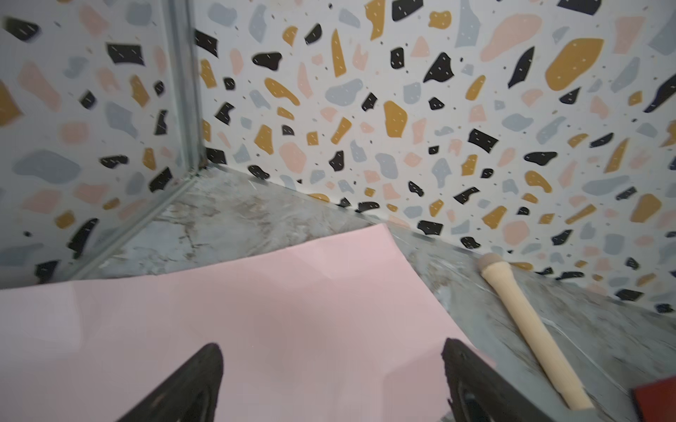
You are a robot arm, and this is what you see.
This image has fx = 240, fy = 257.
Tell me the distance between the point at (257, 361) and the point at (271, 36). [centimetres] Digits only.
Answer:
43.4
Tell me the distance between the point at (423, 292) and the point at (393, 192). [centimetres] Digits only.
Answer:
20.4
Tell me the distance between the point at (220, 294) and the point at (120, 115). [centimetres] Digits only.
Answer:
27.8
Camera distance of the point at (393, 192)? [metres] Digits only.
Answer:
0.505
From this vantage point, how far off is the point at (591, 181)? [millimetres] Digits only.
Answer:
434
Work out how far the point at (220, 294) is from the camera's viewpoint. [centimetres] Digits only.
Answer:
30.2
